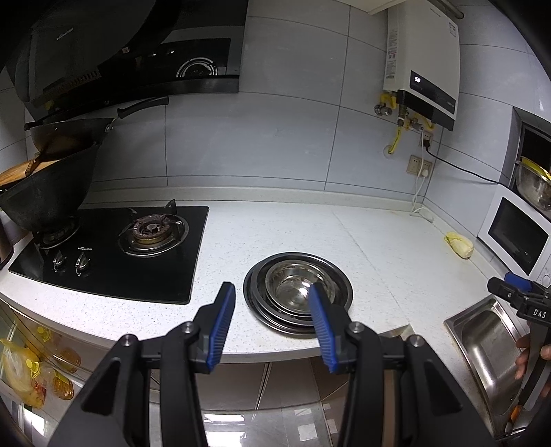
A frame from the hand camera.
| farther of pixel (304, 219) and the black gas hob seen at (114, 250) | pixel (304, 219) |
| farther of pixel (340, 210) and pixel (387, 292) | pixel (340, 210) |
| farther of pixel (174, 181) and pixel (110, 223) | pixel (174, 181) |
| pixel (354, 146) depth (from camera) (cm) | 72 |
